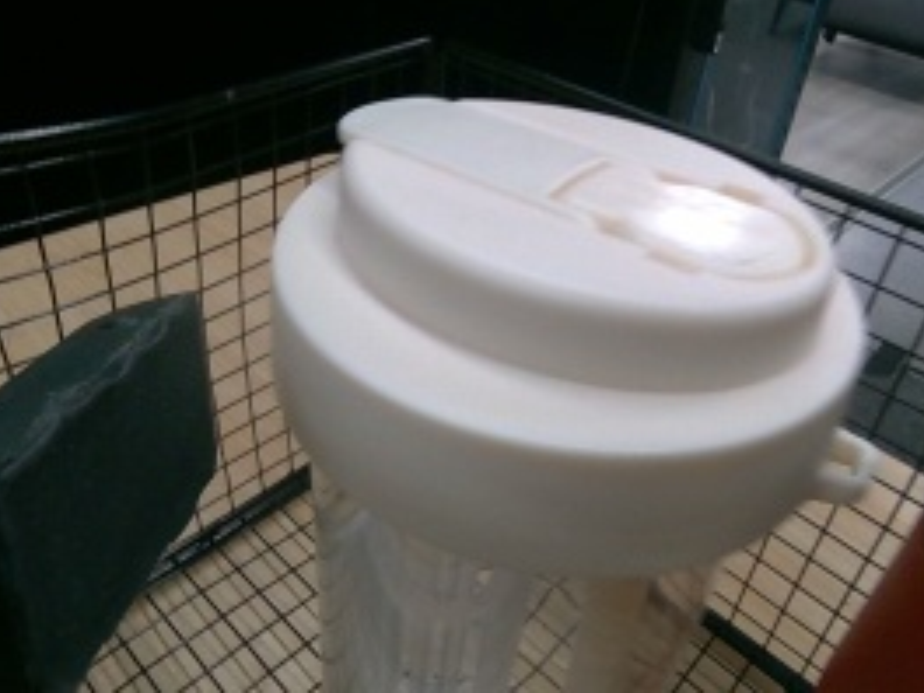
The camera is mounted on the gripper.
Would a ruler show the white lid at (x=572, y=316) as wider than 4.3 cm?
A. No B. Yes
B. Yes
